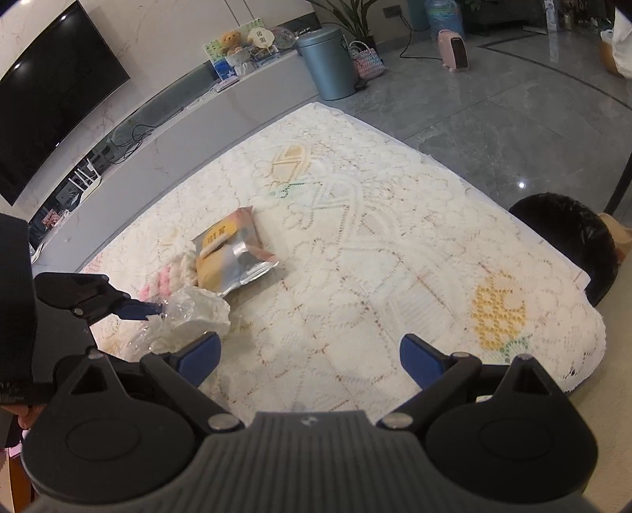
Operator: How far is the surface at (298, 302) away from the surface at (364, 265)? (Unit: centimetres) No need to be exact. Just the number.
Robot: 7
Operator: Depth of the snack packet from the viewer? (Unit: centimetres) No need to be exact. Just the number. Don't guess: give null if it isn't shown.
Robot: 29
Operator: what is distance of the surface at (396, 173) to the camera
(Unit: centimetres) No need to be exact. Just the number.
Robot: 32
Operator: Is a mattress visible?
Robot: no
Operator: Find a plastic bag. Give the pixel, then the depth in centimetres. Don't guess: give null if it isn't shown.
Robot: (194, 316), 22 centimeters
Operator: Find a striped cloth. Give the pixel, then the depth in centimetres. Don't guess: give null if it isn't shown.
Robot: null
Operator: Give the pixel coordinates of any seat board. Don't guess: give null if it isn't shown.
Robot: null
